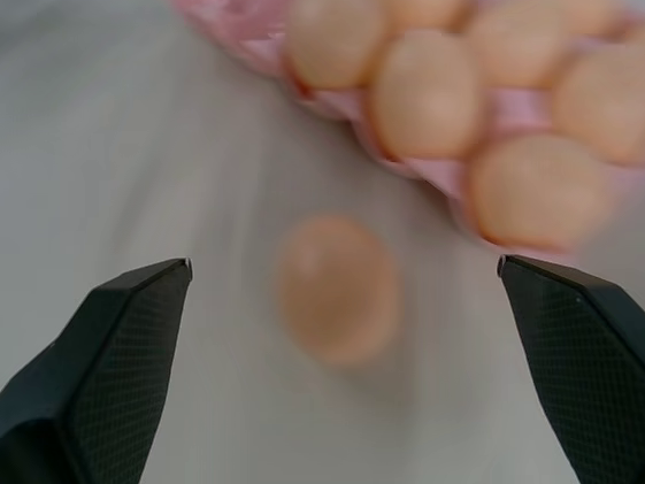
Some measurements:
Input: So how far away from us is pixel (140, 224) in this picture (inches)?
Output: 7.1 inches
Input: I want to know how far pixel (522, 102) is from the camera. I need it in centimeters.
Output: 16.6 centimeters
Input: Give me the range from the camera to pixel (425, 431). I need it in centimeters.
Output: 12.5 centimeters
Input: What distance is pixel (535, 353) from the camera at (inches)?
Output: 3.4 inches
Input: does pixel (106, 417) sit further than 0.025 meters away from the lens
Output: yes
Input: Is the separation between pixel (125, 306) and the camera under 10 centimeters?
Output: yes
